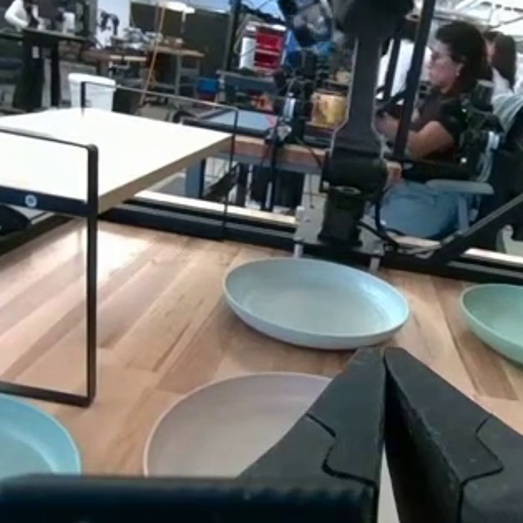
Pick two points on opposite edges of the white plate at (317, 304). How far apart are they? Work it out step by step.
Real size ≈ 19.6 cm
Edge pixels: (225, 289), (405, 319)
Size in the image = √((405 − 225)² + (319 − 289)²) = 182 px
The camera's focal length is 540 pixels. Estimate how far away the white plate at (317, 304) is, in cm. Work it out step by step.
Depth = focal length × real size / size in the image = 540 × 19.6 / 182 = 58.2 cm
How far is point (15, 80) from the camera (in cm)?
424.1
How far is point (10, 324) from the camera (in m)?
0.458
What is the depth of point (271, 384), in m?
0.422
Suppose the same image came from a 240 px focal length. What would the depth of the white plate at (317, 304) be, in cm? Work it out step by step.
Depth = focal length × real size / size in the image = 240 × 19.6 / 182 = 25.8 cm
